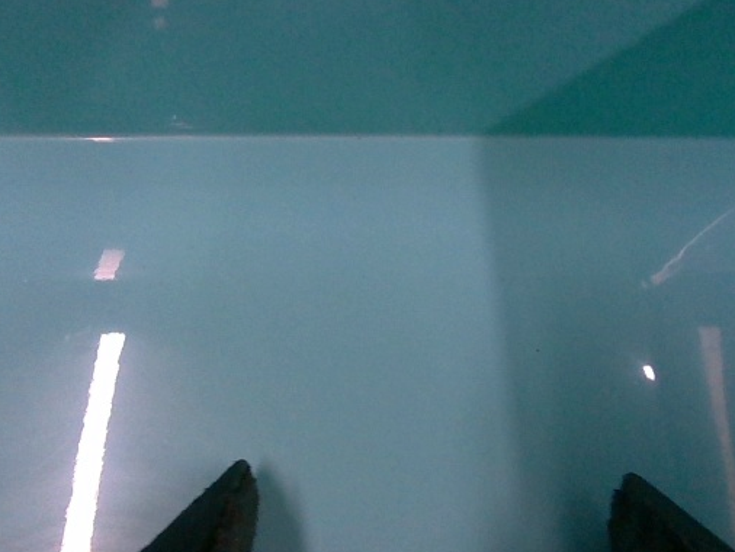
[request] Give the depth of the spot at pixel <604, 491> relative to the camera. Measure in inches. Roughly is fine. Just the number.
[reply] 4
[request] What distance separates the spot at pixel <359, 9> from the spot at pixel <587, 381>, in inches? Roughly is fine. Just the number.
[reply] 3
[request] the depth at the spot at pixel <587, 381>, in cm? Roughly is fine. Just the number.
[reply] 11
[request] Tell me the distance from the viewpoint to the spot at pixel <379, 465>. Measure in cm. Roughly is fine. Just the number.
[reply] 10
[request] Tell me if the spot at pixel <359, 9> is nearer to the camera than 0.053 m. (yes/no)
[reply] No
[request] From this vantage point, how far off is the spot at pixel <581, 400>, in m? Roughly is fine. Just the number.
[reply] 0.10
